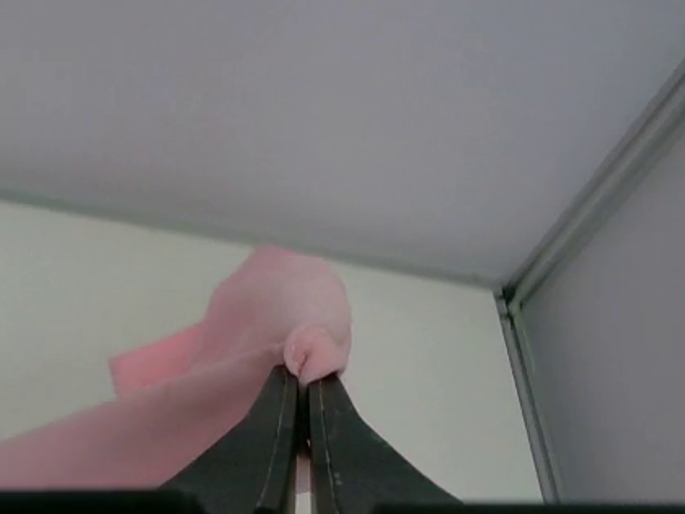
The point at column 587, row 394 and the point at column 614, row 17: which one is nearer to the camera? That's the point at column 614, row 17.
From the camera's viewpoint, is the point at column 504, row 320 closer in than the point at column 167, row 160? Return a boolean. false
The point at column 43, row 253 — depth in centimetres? It's about 63 centimetres away.
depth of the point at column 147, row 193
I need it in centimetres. Roughly 69 centimetres from the viewpoint.
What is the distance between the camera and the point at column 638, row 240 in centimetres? That's 65 centimetres.
